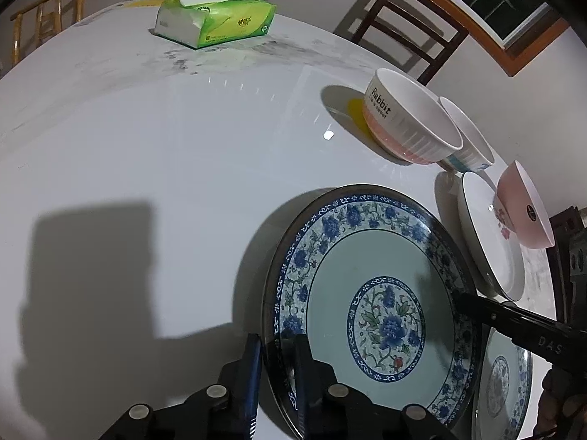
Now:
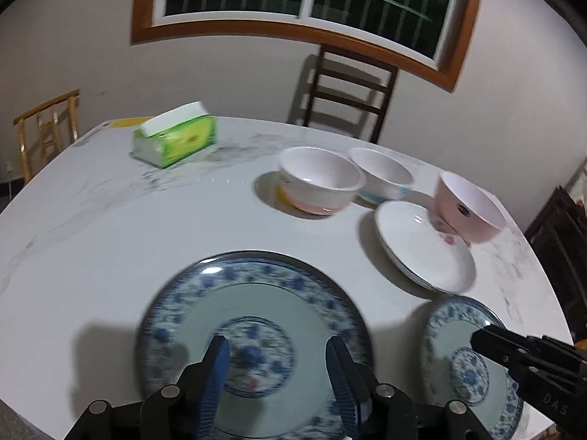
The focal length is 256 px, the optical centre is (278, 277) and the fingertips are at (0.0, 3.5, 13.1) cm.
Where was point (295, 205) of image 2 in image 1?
[376, 137]
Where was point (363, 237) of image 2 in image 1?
[441, 201]
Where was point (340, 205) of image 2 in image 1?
[431, 158]
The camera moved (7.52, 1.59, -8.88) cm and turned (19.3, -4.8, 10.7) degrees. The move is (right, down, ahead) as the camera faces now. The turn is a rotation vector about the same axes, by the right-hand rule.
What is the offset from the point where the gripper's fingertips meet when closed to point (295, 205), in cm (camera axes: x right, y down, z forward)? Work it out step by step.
Same point in image 1: (376, 137)
Lens distortion: too large to triangulate
Depth by eye ≈ 32.2 cm
Right of the camera ≈ 2.2 cm
Down from the camera ≈ -9.3 cm
Offset = (right, down, depth) − fingertips = (2.2, -9.3, 32.2) − (0.0, 3.5, 13.1) = (2.2, -12.8, 19.1) cm
Would the fingertips close on that exact spot? no
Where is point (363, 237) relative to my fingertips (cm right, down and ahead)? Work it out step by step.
Same point in image 1: (441, 201)
Lens distortion: too large to triangulate
Depth by eye ≈ 32.8 cm
Right of the camera ≈ 11.4 cm
Down from the camera ≈ -5.4 cm
Offset = (right, down, depth) − fingertips = (11.4, -5.4, 32.8) − (0.0, 3.5, 13.1) = (11.4, -8.9, 19.7) cm
Would the fingertips close on that exact spot? no
